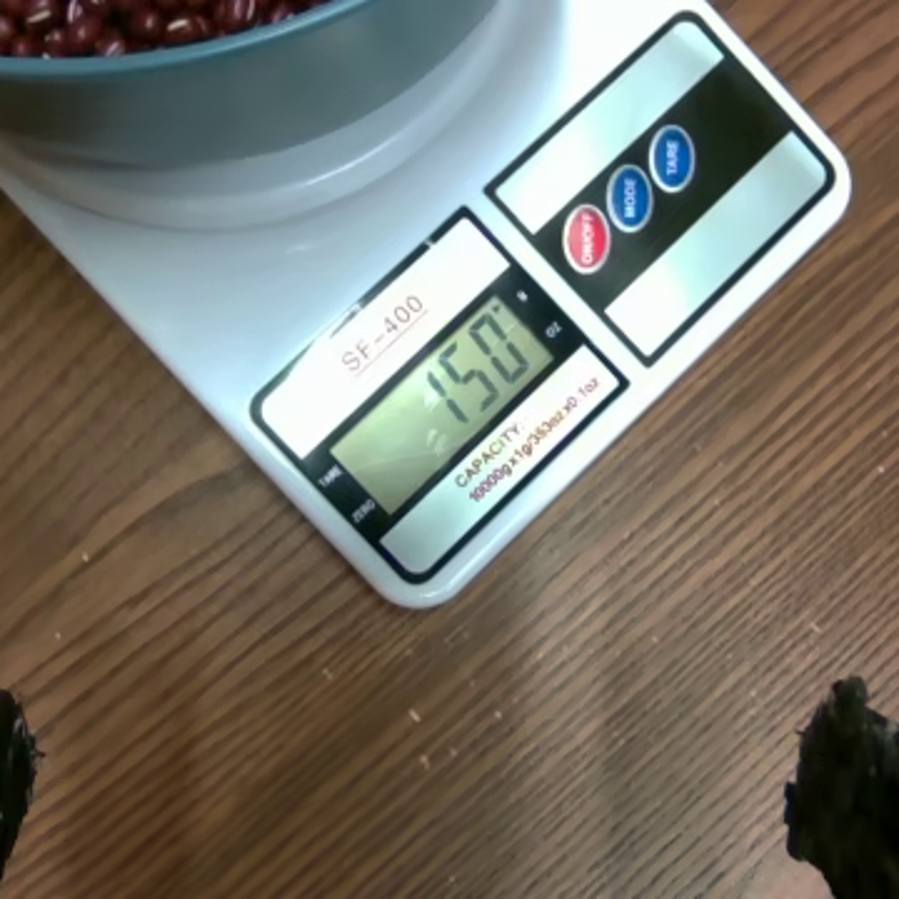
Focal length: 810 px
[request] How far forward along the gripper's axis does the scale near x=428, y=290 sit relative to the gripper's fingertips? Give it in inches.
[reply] 4.2 inches
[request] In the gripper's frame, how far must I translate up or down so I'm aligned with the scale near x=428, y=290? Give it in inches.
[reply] up by 1.0 inches
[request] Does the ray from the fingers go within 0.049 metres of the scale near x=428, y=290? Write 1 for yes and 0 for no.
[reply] 1
